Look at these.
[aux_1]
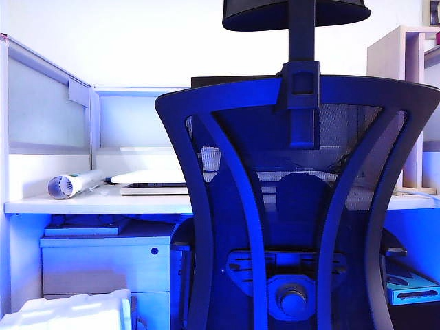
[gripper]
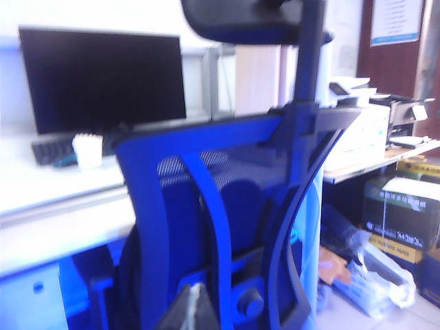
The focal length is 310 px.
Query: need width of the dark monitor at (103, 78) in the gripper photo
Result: 0.317 m
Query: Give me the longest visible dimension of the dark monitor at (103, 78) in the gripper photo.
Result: 0.494 m
